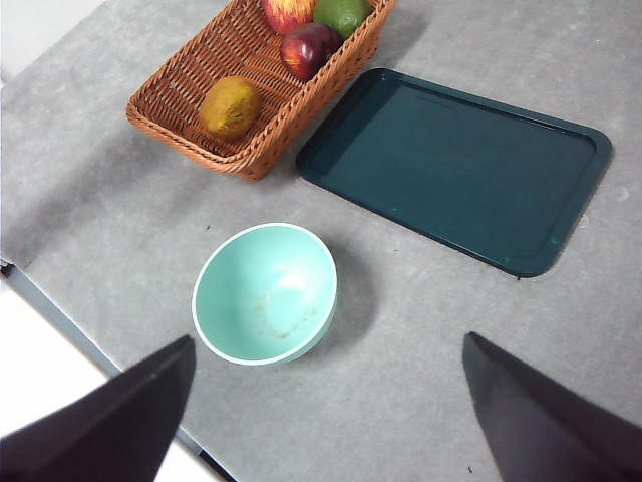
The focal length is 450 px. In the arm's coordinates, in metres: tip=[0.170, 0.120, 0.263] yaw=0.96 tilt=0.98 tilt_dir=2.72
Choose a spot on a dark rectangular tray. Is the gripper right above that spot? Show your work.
Dark rectangular tray: pixel (494, 180)
Going straight down, the gripper lands at: (420, 466)
Error right in the picture ≈ 0.092 m
Error up in the picture ≈ 0.232 m
Picture right, in the arm's axes = (cos(yaw), sin(yaw)) = (cos(0.96), sin(0.96)) = (0.574, 0.819)
Picture up, in the arm's axes = (-sin(yaw), cos(yaw)) = (-0.819, 0.574)
Move = error right · picture right + error up · picture up = 0.092 · (0.574, 0.819) + 0.232 · (-0.819, 0.574) = (-0.137, 0.209) m
Target = tip + move = (0.170, 0.120) + (-0.137, 0.209) = (0.033, 0.329) m
Length of the move = √((-0.137)² + 0.209²) = 0.250 m
Lined up (within 0.02 m)? 0.250 ≥ 0.02, so no
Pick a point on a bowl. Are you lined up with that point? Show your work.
Bowl: pixel (264, 298)
Going straight down, the gripper lands at: (420, 466)
Error right in the picture ≈ -0.124 m
Error up in the picture ≈ 0.137 m
Picture right, in the arm's axes = (cos(yaw), sin(yaw)) = (cos(0.96), sin(0.96)) = (0.574, 0.819)
Picture up, in the arm's axes = (-sin(yaw), cos(yaw)) = (-0.819, 0.574)
Move = error right · picture right + error up · picture up = -0.124 · (0.574, 0.819) + 0.137 · (-0.819, 0.574) = (-0.183, -0.023) m
Target = tip + move = (0.170, 0.120) + (-0.183, -0.023) = (-0.013, 0.097) m
Length of the move = √((-0.183)² + (-0.023)²) = 0.184 m
Lined up (within 0.02 m)? 0.184 ≥ 0.02, so no
